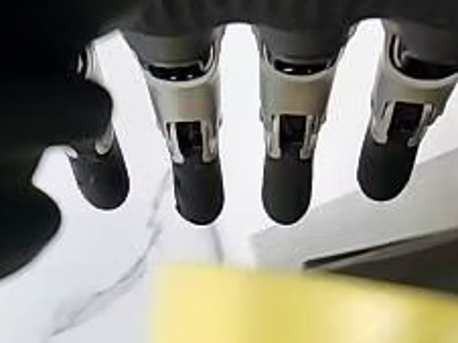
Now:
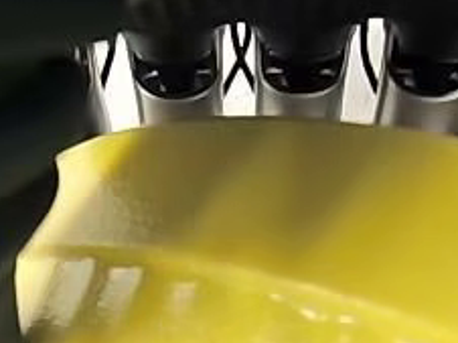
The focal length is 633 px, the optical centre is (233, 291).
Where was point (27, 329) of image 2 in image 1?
out of view
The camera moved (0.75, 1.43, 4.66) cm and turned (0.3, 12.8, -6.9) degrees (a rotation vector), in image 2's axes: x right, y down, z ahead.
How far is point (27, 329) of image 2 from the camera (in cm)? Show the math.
In image 1: out of view, so can't triangulate
Depth by eye ≈ 9.8 cm
